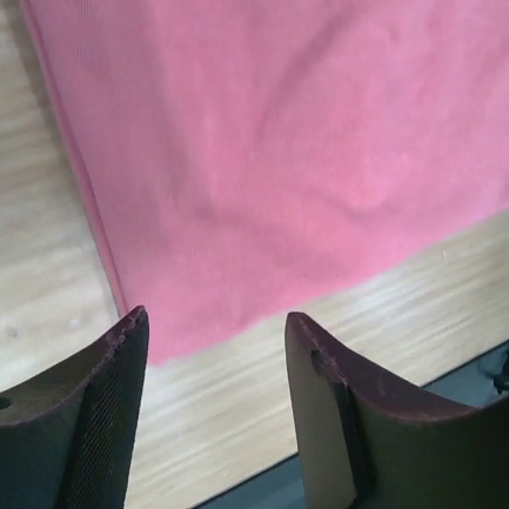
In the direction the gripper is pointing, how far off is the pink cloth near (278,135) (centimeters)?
8.1 cm.
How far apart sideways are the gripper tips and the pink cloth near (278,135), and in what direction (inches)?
Right 0.9 in.
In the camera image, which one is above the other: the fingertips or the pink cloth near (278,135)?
The pink cloth near (278,135).
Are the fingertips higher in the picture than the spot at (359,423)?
Yes.
